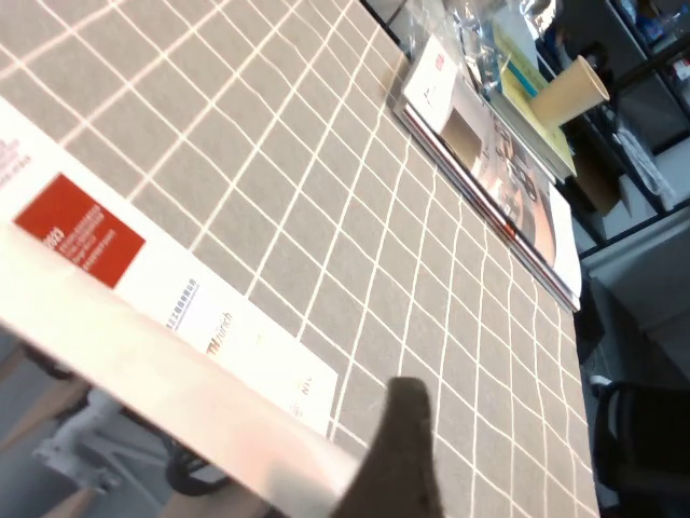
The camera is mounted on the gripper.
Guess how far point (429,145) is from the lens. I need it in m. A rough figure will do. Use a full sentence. From where the picture was taken, point (429,145) is about 0.6 m away.
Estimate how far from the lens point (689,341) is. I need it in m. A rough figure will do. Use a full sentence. From the lens, point (689,341) is about 3.0 m away.
